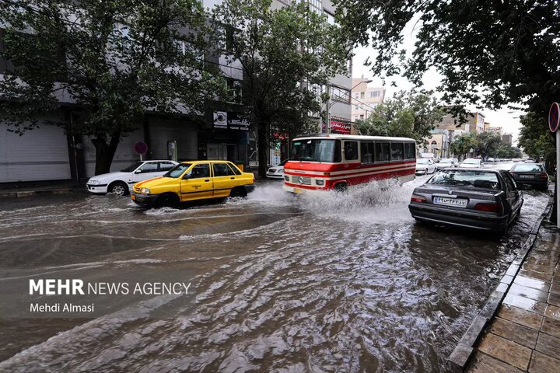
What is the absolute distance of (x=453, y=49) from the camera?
8.54 m

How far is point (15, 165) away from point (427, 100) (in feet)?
125

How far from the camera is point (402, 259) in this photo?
498 cm

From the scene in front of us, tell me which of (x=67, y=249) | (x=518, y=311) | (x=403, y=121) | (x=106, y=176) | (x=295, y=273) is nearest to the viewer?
(x=518, y=311)

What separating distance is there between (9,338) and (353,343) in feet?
11.4

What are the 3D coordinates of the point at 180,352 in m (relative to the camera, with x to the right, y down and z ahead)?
(-0.95, 1.59, 2.66)

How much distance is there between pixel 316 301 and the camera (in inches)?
141

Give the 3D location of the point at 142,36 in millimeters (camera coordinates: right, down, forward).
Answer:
(-6217, -6781, 12562)

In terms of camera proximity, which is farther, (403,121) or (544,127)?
(403,121)

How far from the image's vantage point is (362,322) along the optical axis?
319cm

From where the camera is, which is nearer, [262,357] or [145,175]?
[262,357]

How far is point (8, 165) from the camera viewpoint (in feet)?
45.4

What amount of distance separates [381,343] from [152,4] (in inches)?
562

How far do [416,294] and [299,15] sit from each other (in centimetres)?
2066

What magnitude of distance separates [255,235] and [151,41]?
35.7 feet

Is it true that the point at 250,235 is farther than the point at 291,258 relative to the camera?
Yes

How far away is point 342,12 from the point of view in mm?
8984

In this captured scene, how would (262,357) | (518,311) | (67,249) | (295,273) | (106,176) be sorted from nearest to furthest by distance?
(262,357), (518,311), (295,273), (67,249), (106,176)

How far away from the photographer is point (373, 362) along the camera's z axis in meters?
2.58

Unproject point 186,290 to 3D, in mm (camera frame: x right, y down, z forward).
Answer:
(-1295, 1434, 3832)

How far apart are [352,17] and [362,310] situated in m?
8.68

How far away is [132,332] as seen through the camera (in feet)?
9.63

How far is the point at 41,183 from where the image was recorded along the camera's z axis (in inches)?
580
